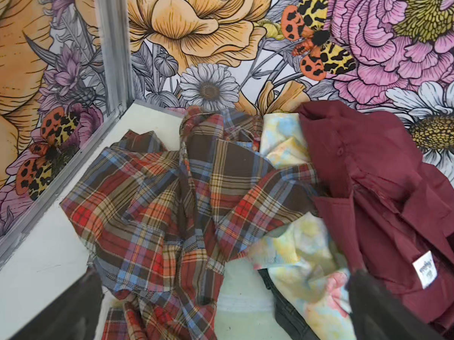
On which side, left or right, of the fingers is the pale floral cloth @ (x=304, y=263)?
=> right
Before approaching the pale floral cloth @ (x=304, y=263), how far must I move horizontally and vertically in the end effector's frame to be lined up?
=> right: 8.7 centimetres, down: 14.5 centimetres
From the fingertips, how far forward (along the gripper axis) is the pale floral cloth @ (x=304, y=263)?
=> ~12.9 centimetres
